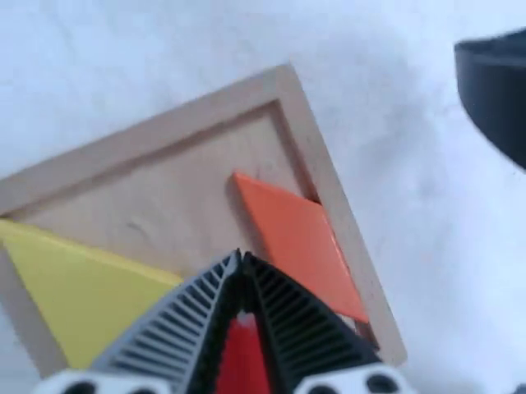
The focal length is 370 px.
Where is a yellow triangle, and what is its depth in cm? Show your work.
Pixel: (90, 291)
Endpoints: (59, 345), (91, 248)
Apparent size = √((91 - 59)² + (345 - 248)²) = 102 px
Real size ≈ 3.4 cm
Depth = focal length · real size / apparent size = 370 · 3.4 / 102 = 12.3 cm
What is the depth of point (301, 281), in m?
0.138
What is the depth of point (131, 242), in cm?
13.3
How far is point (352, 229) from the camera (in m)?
0.144
